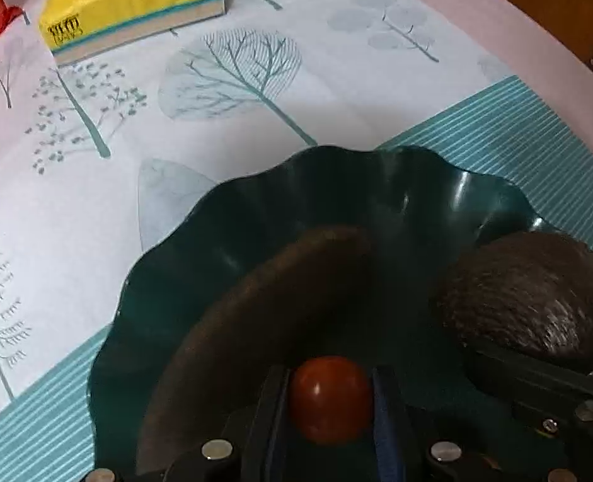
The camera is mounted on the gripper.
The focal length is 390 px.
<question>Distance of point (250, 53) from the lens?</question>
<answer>roughly 9.1 in</answer>
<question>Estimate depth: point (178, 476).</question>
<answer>roughly 2.5 in</answer>
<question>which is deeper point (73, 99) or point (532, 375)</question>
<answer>point (73, 99)</answer>
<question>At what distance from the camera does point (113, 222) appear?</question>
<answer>roughly 7.2 in</answer>
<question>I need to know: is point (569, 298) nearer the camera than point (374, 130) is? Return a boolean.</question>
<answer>true</answer>
